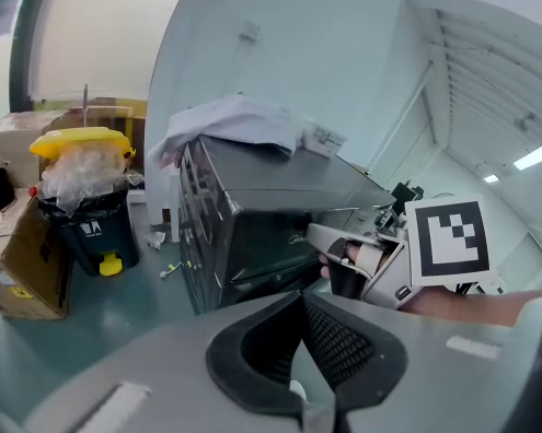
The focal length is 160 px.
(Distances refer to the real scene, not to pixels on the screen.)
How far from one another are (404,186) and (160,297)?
3.51 metres

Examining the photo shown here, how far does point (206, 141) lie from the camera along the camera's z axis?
25.3 cm

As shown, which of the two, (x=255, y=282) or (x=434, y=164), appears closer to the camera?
(x=255, y=282)

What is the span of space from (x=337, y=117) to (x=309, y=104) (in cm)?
31.9

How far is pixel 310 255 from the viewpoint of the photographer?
0.28 metres

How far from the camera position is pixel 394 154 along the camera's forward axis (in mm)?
2299

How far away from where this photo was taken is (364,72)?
87.7 cm

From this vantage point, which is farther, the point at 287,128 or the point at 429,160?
the point at 429,160

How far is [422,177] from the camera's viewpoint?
364.1 cm

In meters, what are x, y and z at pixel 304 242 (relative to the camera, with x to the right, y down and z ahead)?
(0.049, 0.038, 0.236)

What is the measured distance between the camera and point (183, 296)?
31.67 inches

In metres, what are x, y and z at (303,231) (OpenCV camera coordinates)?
(0.043, 0.020, 0.215)

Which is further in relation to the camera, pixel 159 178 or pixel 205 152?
pixel 159 178

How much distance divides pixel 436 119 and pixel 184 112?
4.33 meters

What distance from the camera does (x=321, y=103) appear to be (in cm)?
96.8

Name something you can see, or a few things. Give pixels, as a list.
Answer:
- black bin [94,227]
- cardboard box [11,266]

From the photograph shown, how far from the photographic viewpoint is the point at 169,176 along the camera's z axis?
0.89 meters

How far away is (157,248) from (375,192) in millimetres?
1163
